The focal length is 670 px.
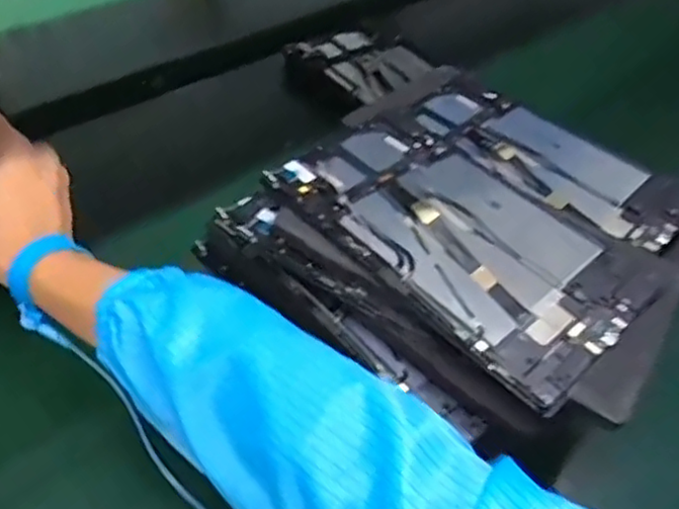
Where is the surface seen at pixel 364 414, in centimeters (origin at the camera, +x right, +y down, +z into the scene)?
(1.1, 7.2, 30.6)

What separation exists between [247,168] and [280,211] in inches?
16.86

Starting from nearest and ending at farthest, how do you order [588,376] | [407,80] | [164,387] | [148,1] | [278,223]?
[164,387] → [588,376] → [278,223] → [407,80] → [148,1]

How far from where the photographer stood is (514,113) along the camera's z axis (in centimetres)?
62.0

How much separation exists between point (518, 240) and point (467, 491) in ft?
0.75

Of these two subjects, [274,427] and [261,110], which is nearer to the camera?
[274,427]

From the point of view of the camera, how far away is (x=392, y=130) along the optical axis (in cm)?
53.3

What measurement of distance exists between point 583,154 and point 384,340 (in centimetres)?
28.0

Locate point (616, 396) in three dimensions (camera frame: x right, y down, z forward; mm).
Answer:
(158, 81, 398)

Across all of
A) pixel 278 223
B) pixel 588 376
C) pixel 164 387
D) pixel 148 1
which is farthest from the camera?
pixel 148 1

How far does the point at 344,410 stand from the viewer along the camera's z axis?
309mm

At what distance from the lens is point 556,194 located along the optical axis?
22.22 inches

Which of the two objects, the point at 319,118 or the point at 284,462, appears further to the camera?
the point at 319,118

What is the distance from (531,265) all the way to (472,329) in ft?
0.26

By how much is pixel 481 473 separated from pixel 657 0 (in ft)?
3.27

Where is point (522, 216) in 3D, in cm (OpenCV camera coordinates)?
(13.0, -2.7, 49.3)

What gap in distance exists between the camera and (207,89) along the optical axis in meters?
0.83

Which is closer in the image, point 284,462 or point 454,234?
point 284,462

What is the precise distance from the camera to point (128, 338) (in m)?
0.37

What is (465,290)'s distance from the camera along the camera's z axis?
43.2 cm

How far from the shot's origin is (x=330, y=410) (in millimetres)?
311

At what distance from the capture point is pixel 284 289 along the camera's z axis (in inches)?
17.91

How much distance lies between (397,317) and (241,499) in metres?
0.15
